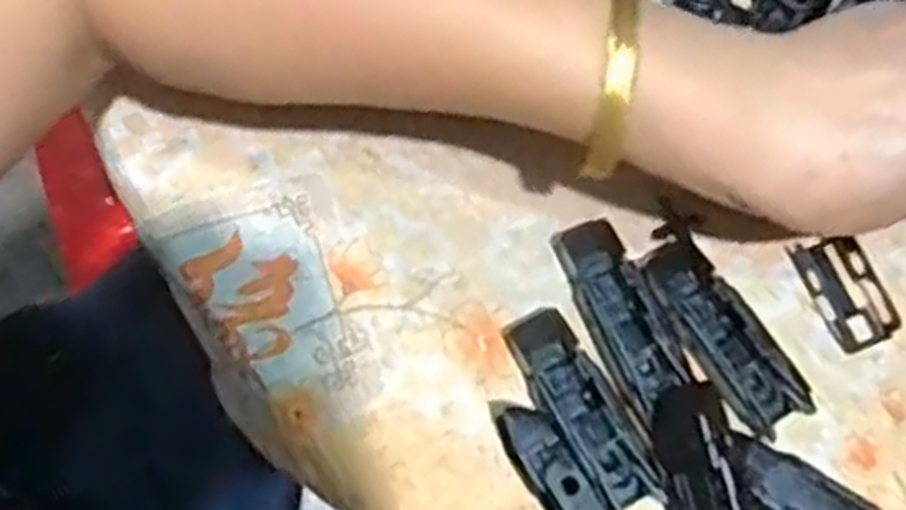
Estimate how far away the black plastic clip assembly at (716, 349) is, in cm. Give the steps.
Opposite edges: (657, 246), (786, 416)
Physical span ~ 7.1 cm
Span in the image = sqrt((786 - 657)**2 + (416 - 246)**2) = 213 px
Focal length ~ 1040 px
Depth = focal length * physical span / span in the image = 1040 * 7.1 / 213 = 34.7 cm
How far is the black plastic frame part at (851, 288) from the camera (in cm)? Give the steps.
Opposite edges: (818, 241), (875, 345)
Physical span ~ 4.1 cm
Span in the image = sqrt((875 - 818)**2 + (345 - 241)**2) = 119 px
Depth = focal length * physical span / span in the image = 1040 * 4.1 / 119 = 35.8 cm
